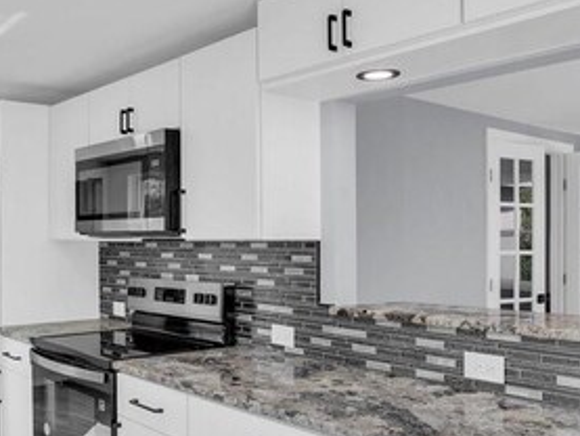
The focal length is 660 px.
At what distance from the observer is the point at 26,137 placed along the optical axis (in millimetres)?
3362

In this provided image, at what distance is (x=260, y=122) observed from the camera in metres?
2.40

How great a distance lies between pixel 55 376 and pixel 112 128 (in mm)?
1164

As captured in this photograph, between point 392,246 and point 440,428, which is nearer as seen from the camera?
point 440,428

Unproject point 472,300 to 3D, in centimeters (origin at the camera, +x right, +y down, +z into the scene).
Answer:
(87, 41, 350)

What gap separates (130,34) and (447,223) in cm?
180

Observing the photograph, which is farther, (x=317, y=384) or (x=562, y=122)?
(x=562, y=122)

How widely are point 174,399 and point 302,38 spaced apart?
123 centimetres

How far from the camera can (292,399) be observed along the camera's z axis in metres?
1.92

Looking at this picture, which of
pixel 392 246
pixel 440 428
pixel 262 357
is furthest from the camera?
pixel 392 246

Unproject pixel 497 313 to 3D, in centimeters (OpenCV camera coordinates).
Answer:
(66, 32, 235)

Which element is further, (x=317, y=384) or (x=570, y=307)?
(x=570, y=307)

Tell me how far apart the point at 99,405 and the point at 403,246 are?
5.18ft

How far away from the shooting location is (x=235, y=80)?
96.7 inches

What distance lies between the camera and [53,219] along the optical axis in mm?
3405

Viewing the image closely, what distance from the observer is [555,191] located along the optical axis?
11.9 feet

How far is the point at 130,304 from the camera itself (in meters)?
3.45

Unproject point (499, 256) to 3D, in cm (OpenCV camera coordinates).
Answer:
(103, 20, 365)

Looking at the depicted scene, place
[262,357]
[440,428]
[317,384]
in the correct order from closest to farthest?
[440,428]
[317,384]
[262,357]

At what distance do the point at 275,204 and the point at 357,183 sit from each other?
2.17 feet

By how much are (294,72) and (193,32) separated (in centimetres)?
67

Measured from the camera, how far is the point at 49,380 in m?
2.74

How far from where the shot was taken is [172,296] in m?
3.15
